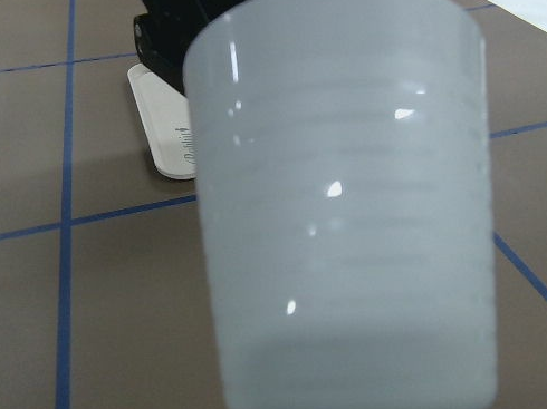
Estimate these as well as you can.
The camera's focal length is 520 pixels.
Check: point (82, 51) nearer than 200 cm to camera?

Yes

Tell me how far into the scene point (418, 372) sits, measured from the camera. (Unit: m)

About 0.133 m

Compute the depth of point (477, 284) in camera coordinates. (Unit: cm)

About 14.8 cm

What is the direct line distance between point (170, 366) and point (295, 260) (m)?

About 0.298 m

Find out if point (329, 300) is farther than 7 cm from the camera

Yes

